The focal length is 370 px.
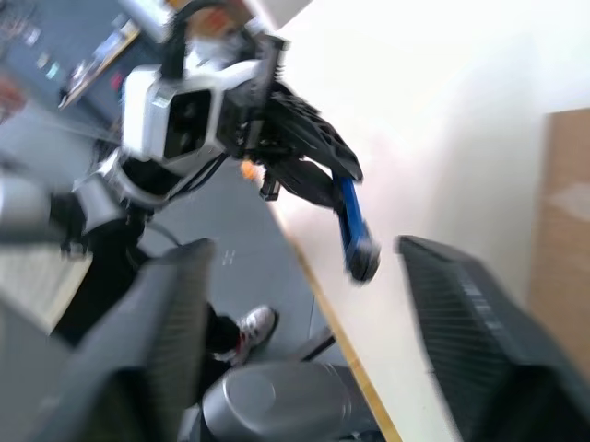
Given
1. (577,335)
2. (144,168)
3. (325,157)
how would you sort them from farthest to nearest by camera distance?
(144,168)
(325,157)
(577,335)

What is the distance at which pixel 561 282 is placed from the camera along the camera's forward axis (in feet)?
0.49

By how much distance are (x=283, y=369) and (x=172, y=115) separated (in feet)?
1.14

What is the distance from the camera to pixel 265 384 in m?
0.41

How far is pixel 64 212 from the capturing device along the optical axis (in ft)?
1.09

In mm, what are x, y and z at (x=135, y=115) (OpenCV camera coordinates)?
(-82, -58, 195)

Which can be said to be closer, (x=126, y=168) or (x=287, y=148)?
(x=287, y=148)

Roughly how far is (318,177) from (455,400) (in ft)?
0.52

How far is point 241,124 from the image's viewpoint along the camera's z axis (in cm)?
21.0

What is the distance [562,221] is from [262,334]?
3.375ft

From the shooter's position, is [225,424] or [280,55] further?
[225,424]

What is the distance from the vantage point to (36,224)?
31.7 centimetres

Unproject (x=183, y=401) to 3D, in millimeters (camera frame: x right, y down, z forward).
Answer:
(-21, 38, 75)

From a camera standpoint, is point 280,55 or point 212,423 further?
point 212,423

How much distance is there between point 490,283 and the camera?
0.07m

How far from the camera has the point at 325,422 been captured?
0.43 meters

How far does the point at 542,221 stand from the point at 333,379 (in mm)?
370

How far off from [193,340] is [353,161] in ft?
0.45

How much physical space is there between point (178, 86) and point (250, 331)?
1001mm

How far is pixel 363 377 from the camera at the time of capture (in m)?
0.22

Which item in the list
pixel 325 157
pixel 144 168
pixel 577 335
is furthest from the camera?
pixel 144 168

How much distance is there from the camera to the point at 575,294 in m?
0.14

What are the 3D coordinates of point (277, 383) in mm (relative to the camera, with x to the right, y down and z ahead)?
(-11, 185, 411)
